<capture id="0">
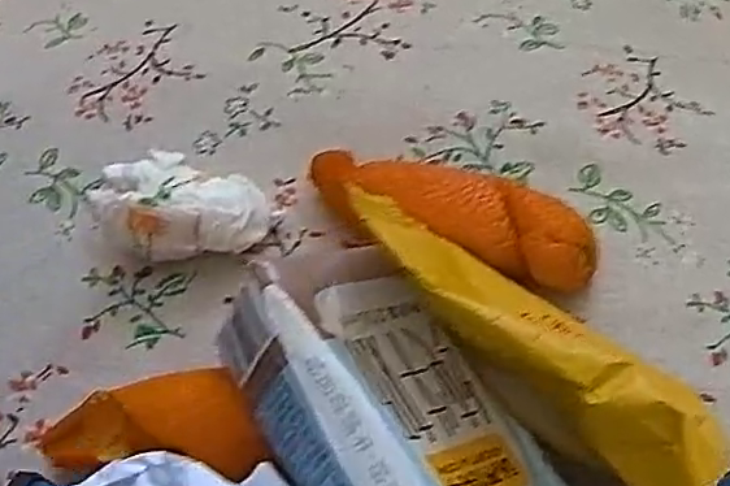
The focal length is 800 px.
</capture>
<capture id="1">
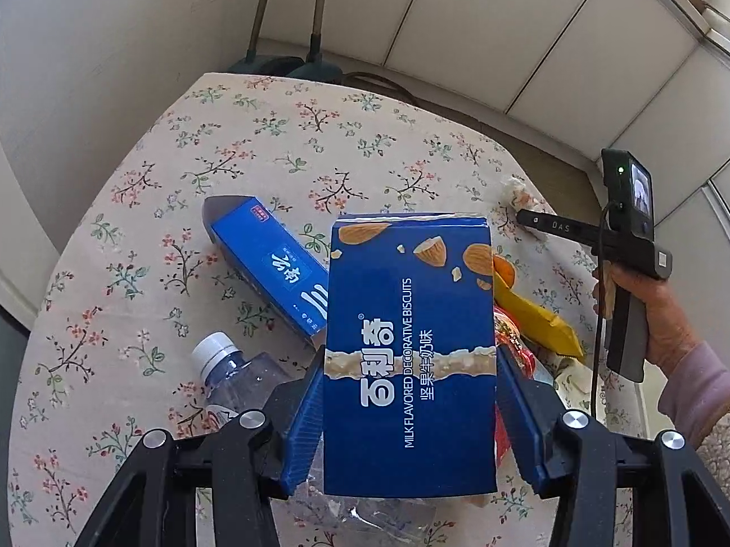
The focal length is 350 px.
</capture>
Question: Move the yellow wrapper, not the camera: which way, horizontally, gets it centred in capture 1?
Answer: Left

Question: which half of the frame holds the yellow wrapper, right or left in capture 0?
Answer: Right

